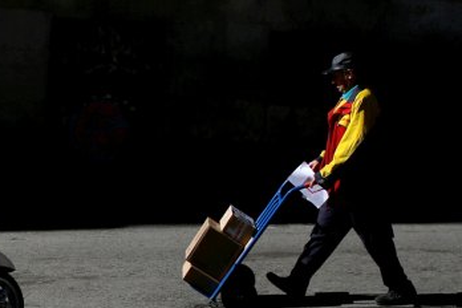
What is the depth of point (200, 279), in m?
11.094
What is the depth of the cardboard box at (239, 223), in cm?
1100.8
